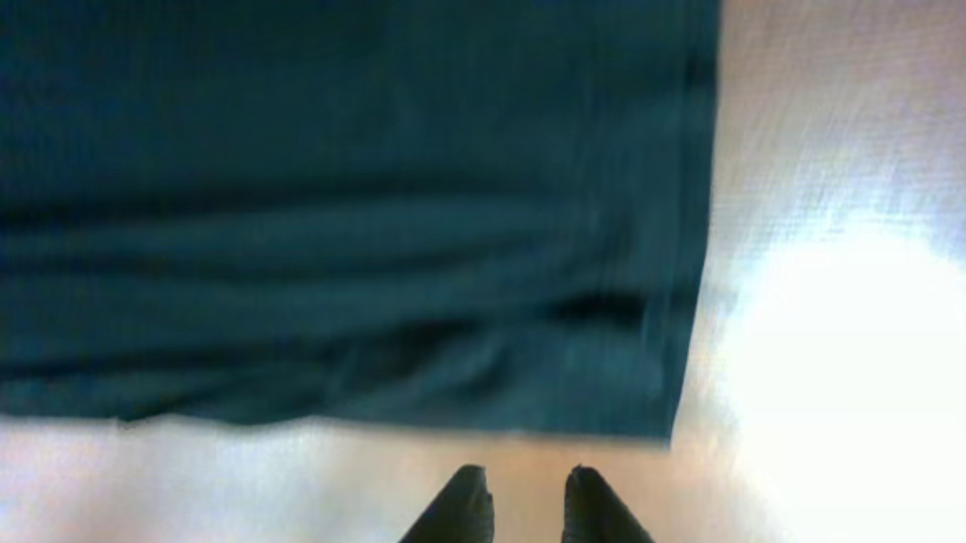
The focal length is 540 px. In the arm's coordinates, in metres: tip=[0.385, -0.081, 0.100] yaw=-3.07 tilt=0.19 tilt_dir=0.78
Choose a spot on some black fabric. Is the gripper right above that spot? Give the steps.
Black fabric: pixel (356, 200)
Going straight down, the gripper lands at: (571, 239)
Gap right in the picture ≈ -0.077 m
Gap up in the picture ≈ 0.009 m
Picture right, in the arm's axes = (cos(yaw), sin(yaw)) = (cos(-3.07), sin(-3.07)) = (-0.997, -0.072)
Picture up, in the arm's axes = (-sin(yaw), cos(yaw)) = (0.072, -0.997)
Move = gap right × picture right + gap up × picture up = -0.077 × (-0.997, -0.072) + 0.009 × (0.072, -0.997) = (0.077, -0.003) m
New position = tip + move = (0.385, -0.081) + (0.077, -0.003) = (0.462, -0.084) m
Length of the move = √(0.077² + (-0.003)²) = 0.077 m
Lined up (within 0.02 m)? 0.077 ≥ 0.02, so no
